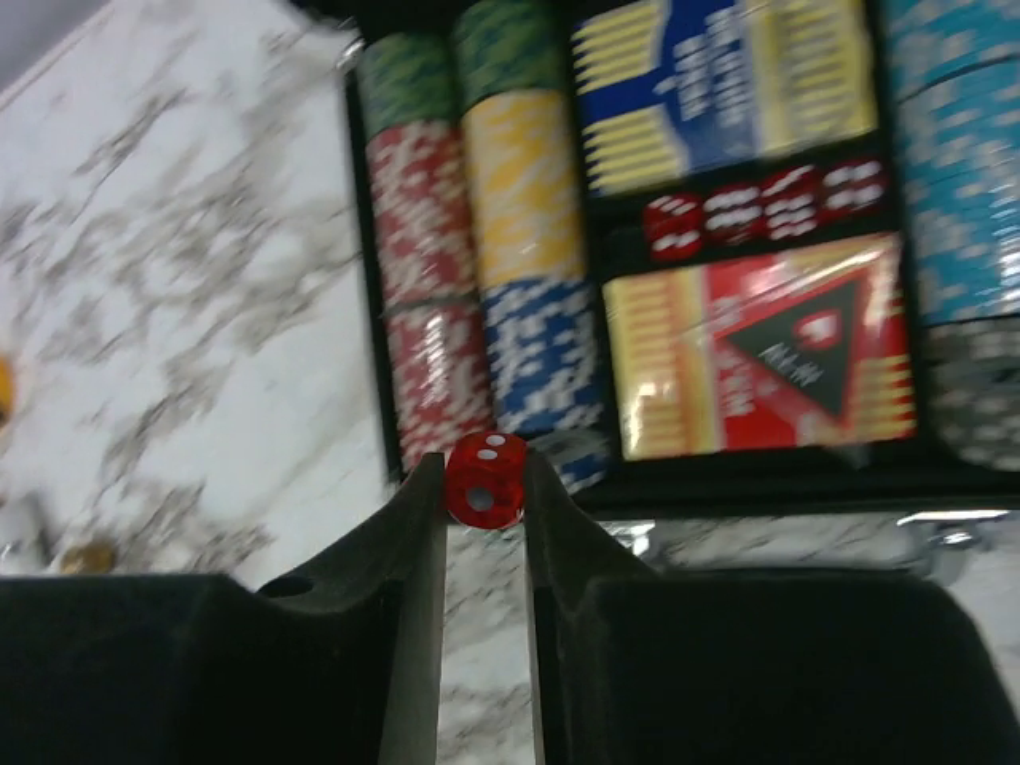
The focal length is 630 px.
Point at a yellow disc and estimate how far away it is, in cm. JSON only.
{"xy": [521, 174], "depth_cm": 22.2}
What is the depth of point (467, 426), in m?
0.238
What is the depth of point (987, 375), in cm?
17.2
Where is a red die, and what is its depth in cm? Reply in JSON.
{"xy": [486, 461], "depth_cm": 14.7}
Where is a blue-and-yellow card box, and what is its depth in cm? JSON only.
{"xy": [692, 86], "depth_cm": 21.4}
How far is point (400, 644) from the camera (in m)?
0.089
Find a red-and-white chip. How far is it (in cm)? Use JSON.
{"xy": [416, 163], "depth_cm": 23.8}
